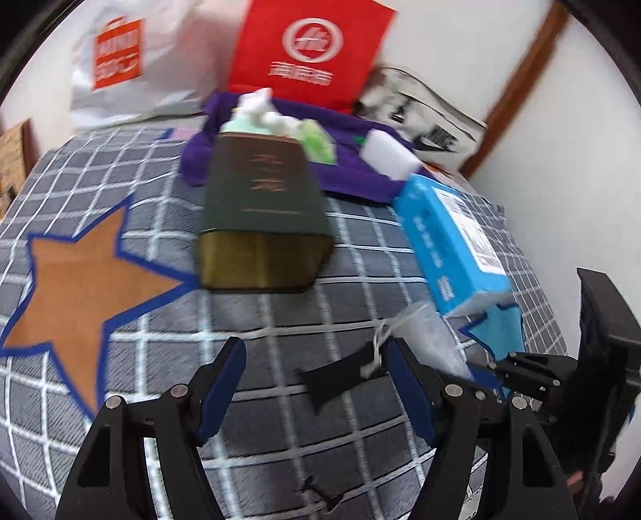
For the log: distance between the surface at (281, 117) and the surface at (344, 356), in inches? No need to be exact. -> Approximately 10 inches
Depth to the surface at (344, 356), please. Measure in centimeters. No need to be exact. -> Approximately 16 centimeters
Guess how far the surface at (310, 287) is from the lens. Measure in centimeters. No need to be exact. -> Approximately 18 centimeters
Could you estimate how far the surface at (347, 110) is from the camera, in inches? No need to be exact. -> Approximately 15 inches
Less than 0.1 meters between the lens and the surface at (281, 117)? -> No
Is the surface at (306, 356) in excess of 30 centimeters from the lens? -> No
